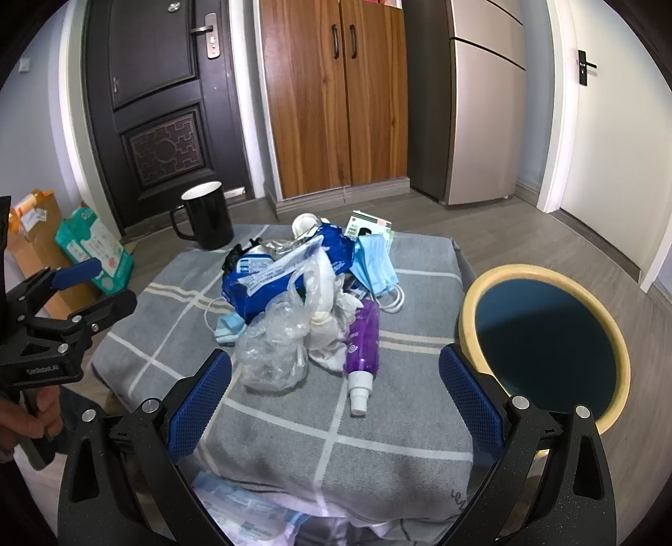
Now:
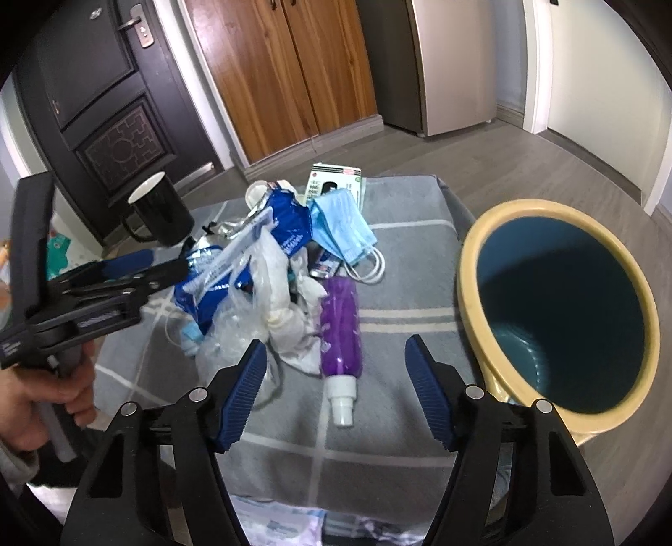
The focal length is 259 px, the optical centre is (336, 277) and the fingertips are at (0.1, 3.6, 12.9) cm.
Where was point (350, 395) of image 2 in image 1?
[369, 388]
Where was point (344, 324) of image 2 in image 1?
[369, 335]
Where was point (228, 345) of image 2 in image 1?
[275, 331]
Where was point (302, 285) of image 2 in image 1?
[342, 299]
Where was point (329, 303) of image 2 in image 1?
[359, 318]
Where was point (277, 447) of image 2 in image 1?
[294, 429]
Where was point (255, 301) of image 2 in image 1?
[307, 300]
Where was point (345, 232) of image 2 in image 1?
[376, 269]
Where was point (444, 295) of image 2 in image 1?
[448, 330]
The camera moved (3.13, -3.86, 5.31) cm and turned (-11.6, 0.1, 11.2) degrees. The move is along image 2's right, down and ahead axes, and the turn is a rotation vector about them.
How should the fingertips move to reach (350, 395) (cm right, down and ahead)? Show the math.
In image 1: (369, 388)
Lens distortion: small
With the camera's turn undone = (369, 388) rotated by (11.6, -0.1, -11.2) degrees = (381, 323)
Shift in y = 323 - 395 = -72 px
Pixels from centre = 323 - 277 = 46 px
Depth = (focal length * move down - pixels from centre * move ahead) / shift = (259 * (-3.86) - 46 * 5.31) / (-72) = (-999.74 - 244.26) / (-72) = -1244 / (-72) = 17.3 cm
Right of the camera: about 1.0 cm
Down from the camera: about 8.4 cm
Offset = (right, down, depth) - fingertips = (1.0, 8.4, 17.3) - (0.1, 3.6, 12.9) = (0.9, 4.8, 4.4) cm
Is that point where the fingertips would close? no
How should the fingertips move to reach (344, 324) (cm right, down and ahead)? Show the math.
In image 1: (369, 335)
Lens distortion: small
With the camera's turn undone = (369, 335) rotated by (11.6, -0.1, -11.2) degrees = (373, 275)
Shift in y = 275 - 324 = -49 px
Pixels from centre = 275 - 277 = -2 px
Depth = (focal length * move down - pixels from centre * move ahead) / shift = (259 * (-3.86) - (-2) * 5.31) / (-49) = (-999.74 - (-10.62)) / (-49) = -989.12 / (-49) = 20.2 cm
Right of the camera = (x - centre x) * depth / focal length = (344 - 336) * 20.2 / 259 = 0.6 cm
Down from the camera = (y - centre y) * depth / focal length = (324 - 277) * 20.2 / 259 = 3.7 cm
Offset = (right, down, depth) - fingertips = (0.6, 3.7, 20.2) - (0.1, 3.6, 12.9) = (0.5, 0.1, 7.3) cm
Is that point where the fingertips would close? no
